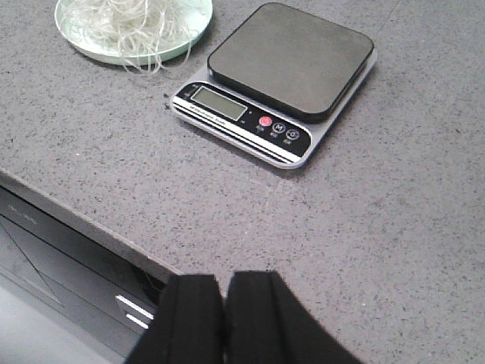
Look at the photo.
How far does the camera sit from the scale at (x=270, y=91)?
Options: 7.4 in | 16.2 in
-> 16.2 in
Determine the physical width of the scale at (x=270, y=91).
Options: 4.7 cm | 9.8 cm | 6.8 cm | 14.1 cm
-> 14.1 cm
